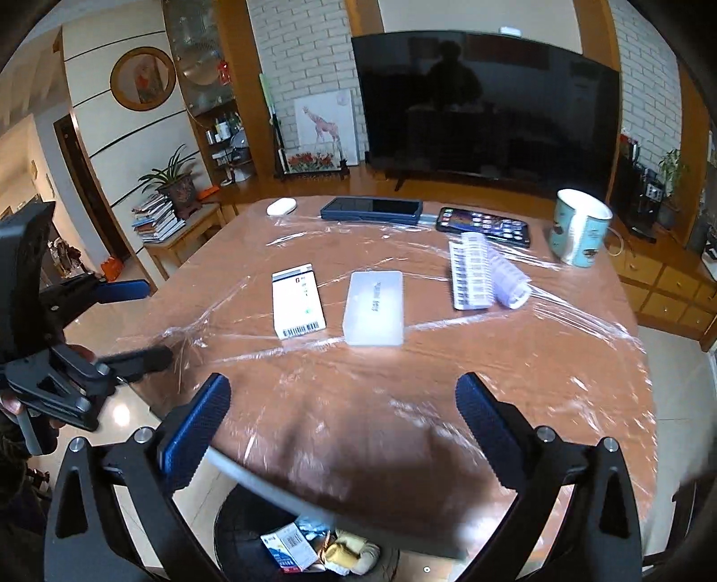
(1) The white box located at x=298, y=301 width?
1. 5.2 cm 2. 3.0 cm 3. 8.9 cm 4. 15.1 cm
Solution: 1. 5.2 cm
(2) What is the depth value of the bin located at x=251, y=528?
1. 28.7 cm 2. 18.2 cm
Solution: 1. 28.7 cm
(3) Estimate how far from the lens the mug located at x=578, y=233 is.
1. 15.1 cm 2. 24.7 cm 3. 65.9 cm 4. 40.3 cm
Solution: 2. 24.7 cm
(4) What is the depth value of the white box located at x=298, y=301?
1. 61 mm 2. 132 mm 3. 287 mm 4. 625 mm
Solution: 3. 287 mm
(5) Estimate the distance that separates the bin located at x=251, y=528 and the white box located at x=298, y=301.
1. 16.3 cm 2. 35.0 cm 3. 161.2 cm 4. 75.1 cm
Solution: 2. 35.0 cm
